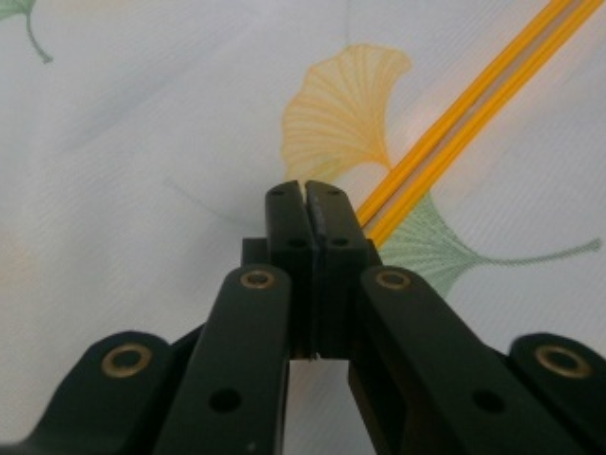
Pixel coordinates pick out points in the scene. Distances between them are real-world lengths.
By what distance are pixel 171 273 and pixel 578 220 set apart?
0.116m

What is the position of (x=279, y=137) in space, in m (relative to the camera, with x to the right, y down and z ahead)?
(-0.007, -0.027, 0.124)

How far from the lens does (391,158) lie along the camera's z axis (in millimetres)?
125

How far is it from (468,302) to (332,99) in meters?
0.071

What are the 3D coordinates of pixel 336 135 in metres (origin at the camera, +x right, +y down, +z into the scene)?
(0.010, -0.028, 0.126)

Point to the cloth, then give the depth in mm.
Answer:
(108, 143), 120 mm

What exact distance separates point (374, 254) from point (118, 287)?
7.0 cm

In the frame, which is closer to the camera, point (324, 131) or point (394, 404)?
point (394, 404)

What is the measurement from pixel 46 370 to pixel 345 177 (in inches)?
3.82

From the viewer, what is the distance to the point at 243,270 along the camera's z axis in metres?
0.073

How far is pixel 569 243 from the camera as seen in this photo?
119 mm

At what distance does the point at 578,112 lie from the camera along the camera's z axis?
133 mm

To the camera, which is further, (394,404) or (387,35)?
(387,35)

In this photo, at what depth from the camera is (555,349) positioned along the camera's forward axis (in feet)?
0.208

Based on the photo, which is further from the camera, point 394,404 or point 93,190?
point 93,190

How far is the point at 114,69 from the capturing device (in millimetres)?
128

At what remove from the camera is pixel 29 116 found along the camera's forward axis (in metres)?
0.121

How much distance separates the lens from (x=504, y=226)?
4.67 inches
